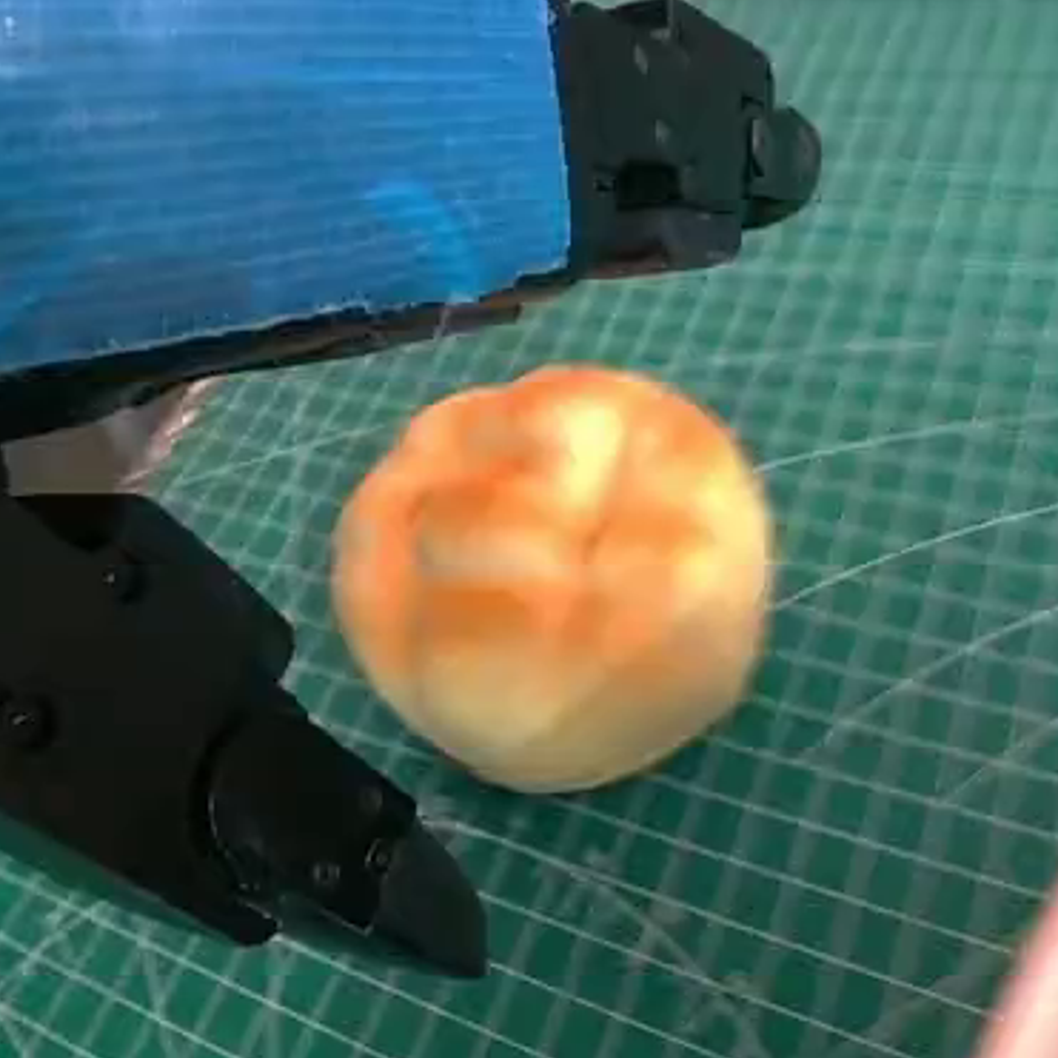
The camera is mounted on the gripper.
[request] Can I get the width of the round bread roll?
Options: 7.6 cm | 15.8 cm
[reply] 7.6 cm
